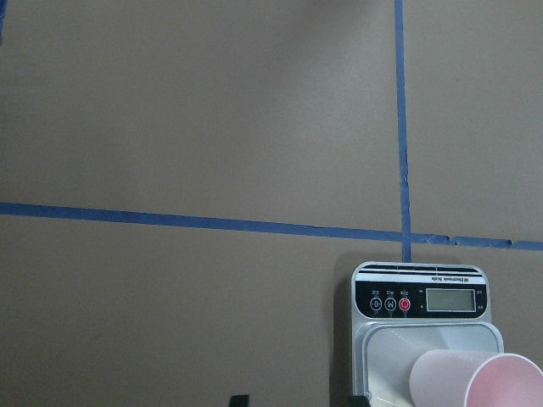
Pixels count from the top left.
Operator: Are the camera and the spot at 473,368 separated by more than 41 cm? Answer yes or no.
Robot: No.
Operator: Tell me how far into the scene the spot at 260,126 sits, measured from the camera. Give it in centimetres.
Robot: ~38.9 cm.
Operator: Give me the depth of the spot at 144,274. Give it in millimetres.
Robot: ~342 mm.
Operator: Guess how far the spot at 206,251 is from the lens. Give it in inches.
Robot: ~14.0 in.
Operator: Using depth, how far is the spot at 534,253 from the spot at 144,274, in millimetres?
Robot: ~415 mm.
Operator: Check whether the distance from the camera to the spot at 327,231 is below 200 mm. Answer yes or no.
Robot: No.
